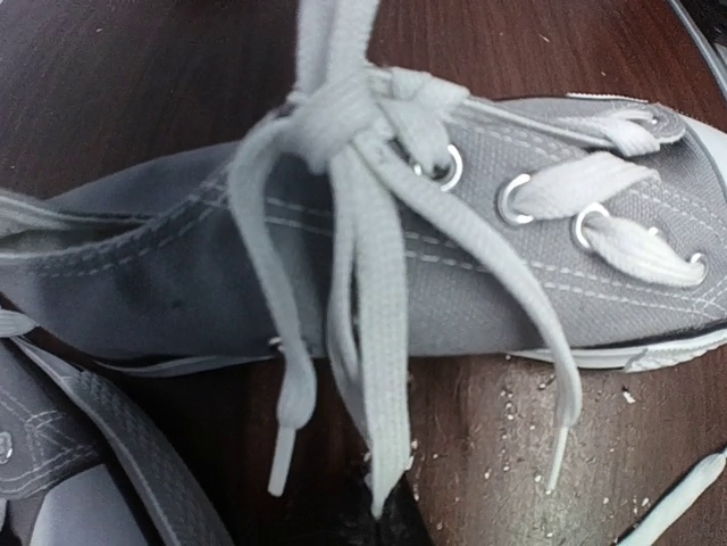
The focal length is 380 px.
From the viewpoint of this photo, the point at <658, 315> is 0.069m away.
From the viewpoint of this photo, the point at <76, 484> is 0.065m away.
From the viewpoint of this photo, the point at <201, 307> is 0.061m away.
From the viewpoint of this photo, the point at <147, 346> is 0.067m away.
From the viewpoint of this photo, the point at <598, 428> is 0.101m away.
